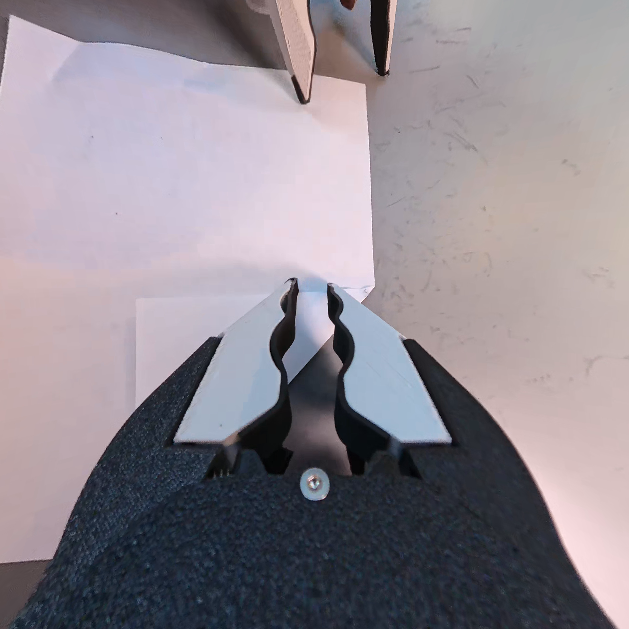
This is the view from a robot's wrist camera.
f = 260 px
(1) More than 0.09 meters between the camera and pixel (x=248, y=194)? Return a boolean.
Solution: True
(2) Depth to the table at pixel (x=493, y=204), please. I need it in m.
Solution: 0.18
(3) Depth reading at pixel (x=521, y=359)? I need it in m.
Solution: 0.16
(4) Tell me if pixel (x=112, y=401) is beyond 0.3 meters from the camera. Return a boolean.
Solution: False
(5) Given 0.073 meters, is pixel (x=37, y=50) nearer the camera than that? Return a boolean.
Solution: False
